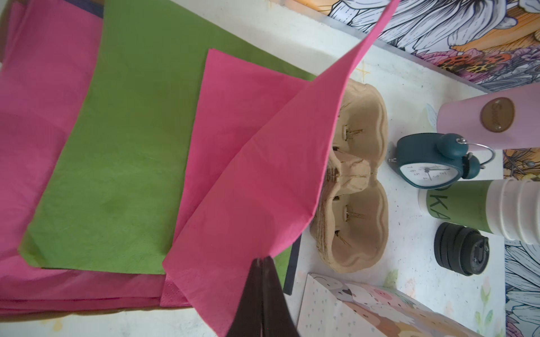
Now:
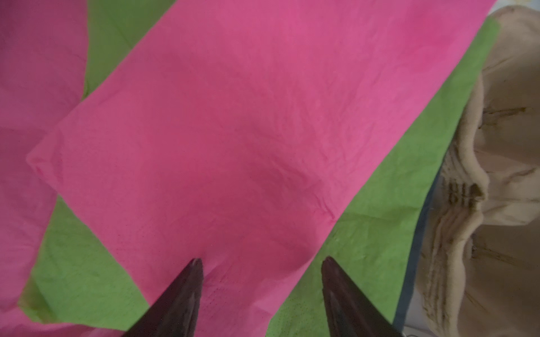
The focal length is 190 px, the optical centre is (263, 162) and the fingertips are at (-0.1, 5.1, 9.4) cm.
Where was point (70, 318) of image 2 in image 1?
[60, 263]
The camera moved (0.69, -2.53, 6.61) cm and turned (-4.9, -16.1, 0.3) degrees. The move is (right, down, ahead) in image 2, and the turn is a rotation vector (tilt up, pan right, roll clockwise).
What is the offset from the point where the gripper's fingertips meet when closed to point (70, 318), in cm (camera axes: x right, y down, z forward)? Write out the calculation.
In image 1: (60, 263)
Lens distortion: small
With the camera's turn undone = (60, 263) rotated by (4.9, 16.1, -0.3) degrees = (155, 226)
Shift in y = 226 - 318 = -92 px
Pixels from centre = 226 - 162 = 64 px
Depth = (focal length · move down - pixels from centre · move ahead) / shift = (190 · (-2.53) - 64 · 6.61) / (-92) = (-480.7 - 423.04) / (-92) = -903.74 / (-92) = 9.8 cm
Right of the camera ≈ -10.0 cm
Down from the camera ≈ 7.6 cm
From the fingertips = (right, down, depth) - fingertips = (-10.0, 7.6, 9.8) - (-0.1, 5.1, 9.4) = (-9.9, 2.5, 0.4) cm
Would closing now pinch that exact spot? no
